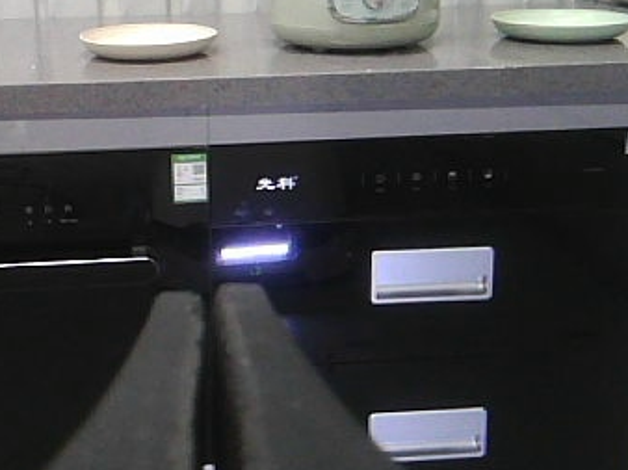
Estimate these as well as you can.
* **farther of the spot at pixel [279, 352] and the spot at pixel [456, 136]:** The spot at pixel [456, 136].
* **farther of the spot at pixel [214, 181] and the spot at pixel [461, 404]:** The spot at pixel [461, 404].
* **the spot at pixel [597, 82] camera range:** 1176mm.
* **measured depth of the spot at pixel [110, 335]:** 1183mm.
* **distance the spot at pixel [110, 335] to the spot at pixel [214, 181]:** 241mm.
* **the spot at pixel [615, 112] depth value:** 1208mm.
